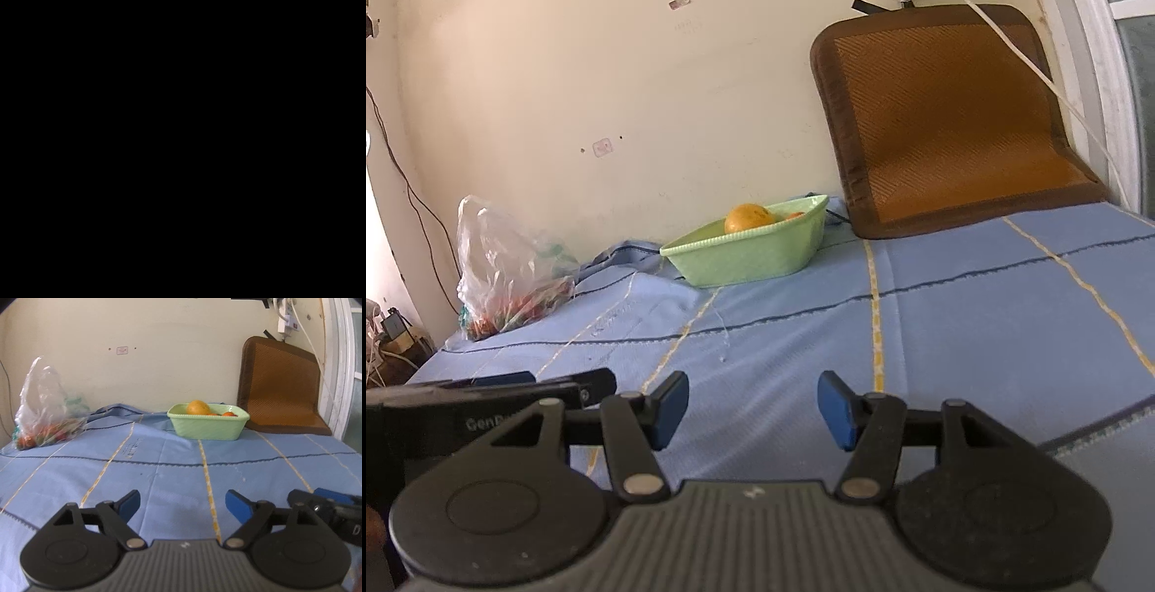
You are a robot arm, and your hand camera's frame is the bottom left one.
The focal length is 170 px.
**Question:** Tell me if the blue checked cloth @ (181, 470) is nearer to the camera than 200 mm.
**Answer:** nope

**Question:** Tell me if the spot at (268, 453) is nearer to the camera than 720 mm.
**Answer:** yep

**Question:** Tell me if the spot at (153, 405) is nearer to the camera than 300 mm.
**Answer:** nope

**Question:** Tell me if the spot at (248, 390) is nearer to the camera than 300 mm.
**Answer:** nope

**Question:** Tell me if the spot at (218, 422) is nearer to the camera than 500 mm.
**Answer:** yep

**Question:** Tell me if the spot at (143, 399) is nearer to the camera than 800 mm.
**Answer:** yep

**Question:** Distance, the spot at (248, 390) to the blue checked cloth @ (181, 470)?
**Answer:** around 372 mm

